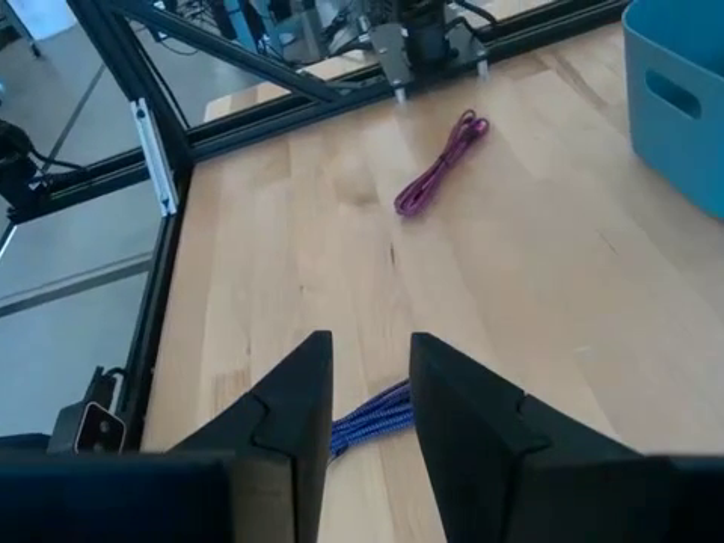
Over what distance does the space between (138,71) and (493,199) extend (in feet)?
1.48

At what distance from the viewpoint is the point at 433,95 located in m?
0.62

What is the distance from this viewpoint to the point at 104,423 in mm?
354

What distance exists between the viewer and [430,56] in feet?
2.05

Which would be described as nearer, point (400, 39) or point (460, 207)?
point (460, 207)

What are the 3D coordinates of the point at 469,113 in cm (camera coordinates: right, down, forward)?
(11.8, -17.3, 54.5)

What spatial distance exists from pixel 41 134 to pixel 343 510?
380.4cm

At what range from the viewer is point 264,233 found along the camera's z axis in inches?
20.57

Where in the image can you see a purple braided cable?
(368, 423)

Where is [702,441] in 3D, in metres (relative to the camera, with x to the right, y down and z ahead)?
(0.188, 0.094, 0.283)

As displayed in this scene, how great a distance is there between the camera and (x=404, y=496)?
0.988ft

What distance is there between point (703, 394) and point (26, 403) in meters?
1.93

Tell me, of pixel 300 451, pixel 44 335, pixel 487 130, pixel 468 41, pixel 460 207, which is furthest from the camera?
pixel 44 335

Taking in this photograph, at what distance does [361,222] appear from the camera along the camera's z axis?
0.49 m

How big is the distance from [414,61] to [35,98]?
14.276 ft

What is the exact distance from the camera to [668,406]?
30.0 centimetres

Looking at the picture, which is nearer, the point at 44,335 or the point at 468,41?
the point at 468,41

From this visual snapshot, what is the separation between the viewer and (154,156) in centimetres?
60.0
